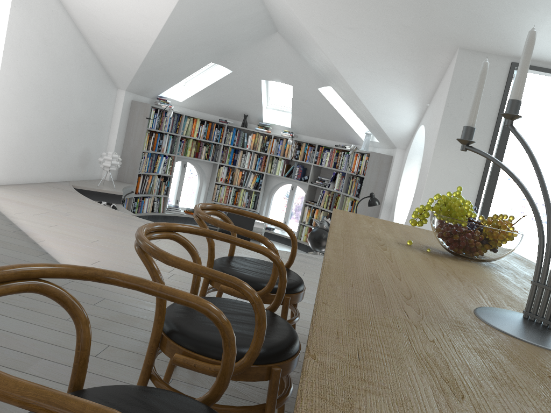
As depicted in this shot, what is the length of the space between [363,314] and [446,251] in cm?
128

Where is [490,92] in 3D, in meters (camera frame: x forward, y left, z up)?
(4.74, -2.13, 0.99)

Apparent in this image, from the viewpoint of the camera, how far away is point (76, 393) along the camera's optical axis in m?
0.98

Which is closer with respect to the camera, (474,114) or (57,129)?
(474,114)

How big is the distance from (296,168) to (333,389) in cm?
872

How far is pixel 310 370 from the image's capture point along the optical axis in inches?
24.0

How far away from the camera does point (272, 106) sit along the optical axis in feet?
31.2

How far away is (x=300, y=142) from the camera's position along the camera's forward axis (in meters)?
9.53

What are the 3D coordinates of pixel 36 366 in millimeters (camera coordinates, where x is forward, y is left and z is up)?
(1936, 971, -708)

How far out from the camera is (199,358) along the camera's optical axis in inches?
53.2

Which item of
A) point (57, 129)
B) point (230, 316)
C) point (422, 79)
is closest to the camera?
point (230, 316)

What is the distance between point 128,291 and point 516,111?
2.52 m

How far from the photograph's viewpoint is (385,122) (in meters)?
6.48

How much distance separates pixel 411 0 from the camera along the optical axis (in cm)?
435

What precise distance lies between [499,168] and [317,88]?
12.8 ft

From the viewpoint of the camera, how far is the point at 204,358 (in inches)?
53.0

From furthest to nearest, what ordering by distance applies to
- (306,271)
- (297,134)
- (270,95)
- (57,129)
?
1. (270,95)
2. (297,134)
3. (57,129)
4. (306,271)

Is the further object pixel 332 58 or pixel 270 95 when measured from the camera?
pixel 270 95

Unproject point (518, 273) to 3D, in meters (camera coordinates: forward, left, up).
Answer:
(1.84, -0.94, -0.32)

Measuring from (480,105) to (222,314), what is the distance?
14.5ft

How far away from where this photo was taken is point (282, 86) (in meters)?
22.4

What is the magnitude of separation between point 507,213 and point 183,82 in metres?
15.6

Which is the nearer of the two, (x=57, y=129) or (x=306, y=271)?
(x=306, y=271)
